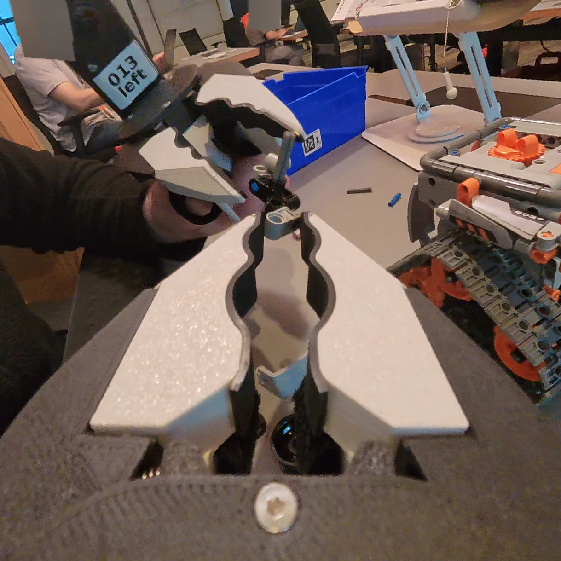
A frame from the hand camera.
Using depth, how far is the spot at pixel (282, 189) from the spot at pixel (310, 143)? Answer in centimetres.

A string stretched from the spot at pixel (282, 189) to the spot at pixel (310, 143) would measure 45.7cm.

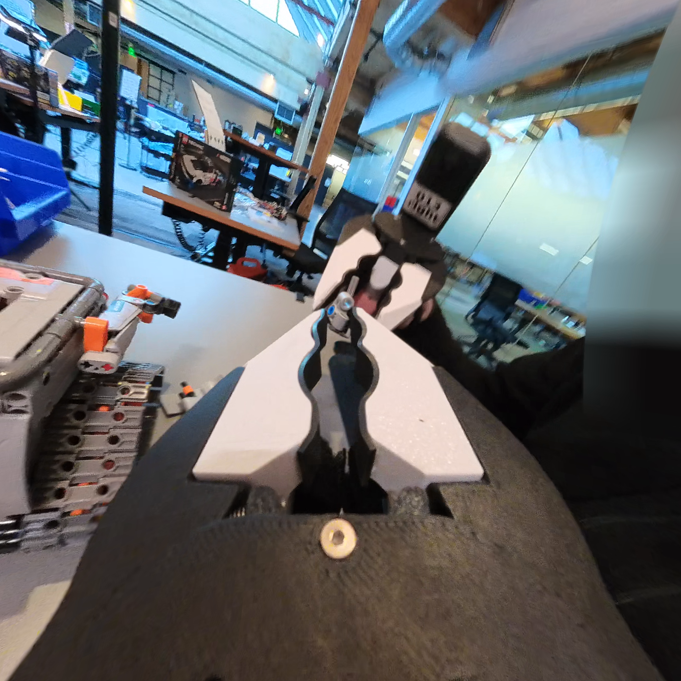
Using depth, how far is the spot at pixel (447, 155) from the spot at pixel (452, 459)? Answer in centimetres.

A string stretched from the spot at pixel (447, 155) to the spot at pixel (452, 459) would measure 23.1cm.

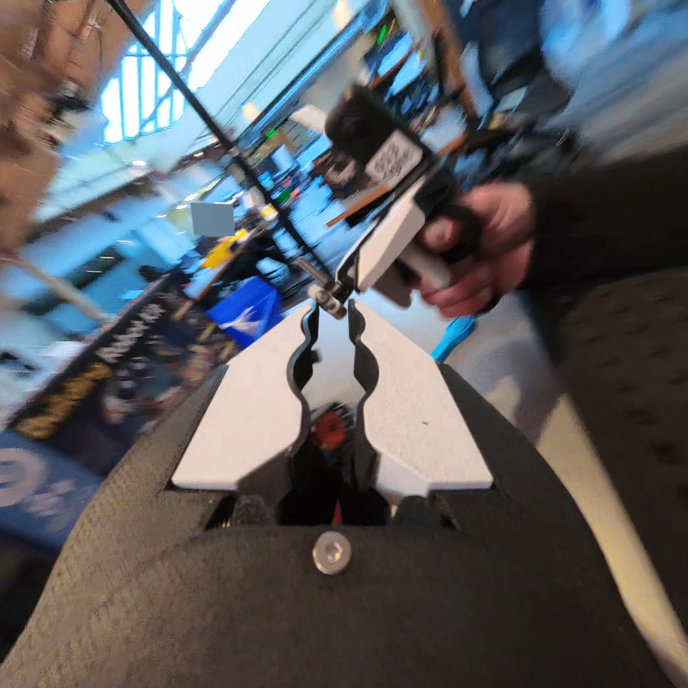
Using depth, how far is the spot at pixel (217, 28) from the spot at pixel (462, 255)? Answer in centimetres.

A string stretched from the spot at pixel (217, 28) to the spot at pixel (462, 255) would measure 657.6cm.

